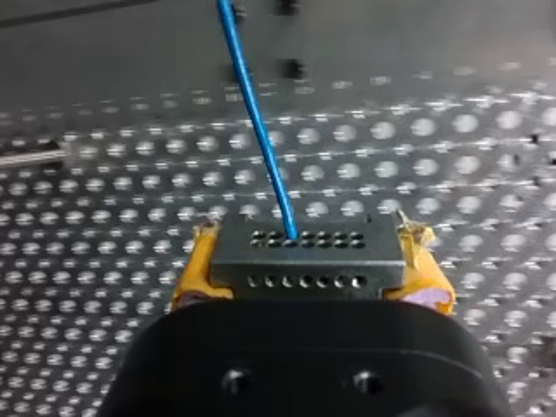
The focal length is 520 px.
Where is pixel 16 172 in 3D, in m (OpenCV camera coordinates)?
(-0.170, -0.023, 0.354)

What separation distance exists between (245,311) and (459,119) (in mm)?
210

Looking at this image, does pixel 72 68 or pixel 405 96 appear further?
pixel 72 68

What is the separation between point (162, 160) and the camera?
315 mm

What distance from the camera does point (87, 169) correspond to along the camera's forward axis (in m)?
0.333

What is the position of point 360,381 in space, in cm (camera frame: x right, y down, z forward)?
(1.2, 2.4, 7.2)

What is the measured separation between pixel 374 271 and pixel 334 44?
18.9cm

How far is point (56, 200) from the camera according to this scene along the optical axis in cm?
34.6

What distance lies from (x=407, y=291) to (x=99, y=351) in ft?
0.982

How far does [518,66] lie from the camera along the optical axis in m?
0.252

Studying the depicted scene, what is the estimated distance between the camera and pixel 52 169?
1.119ft

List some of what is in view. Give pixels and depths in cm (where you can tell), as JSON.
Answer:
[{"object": "blue cable", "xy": [258, 122]}, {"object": "dark connector", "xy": [304, 249], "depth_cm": 11.4}]

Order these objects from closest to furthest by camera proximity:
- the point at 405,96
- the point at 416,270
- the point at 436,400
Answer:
1. the point at 436,400
2. the point at 416,270
3. the point at 405,96

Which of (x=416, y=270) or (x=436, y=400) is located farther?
(x=416, y=270)

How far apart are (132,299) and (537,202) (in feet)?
0.813

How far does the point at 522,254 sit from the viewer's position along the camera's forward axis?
27.6 cm

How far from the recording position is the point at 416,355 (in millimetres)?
75

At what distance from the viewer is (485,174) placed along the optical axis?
0.883ft
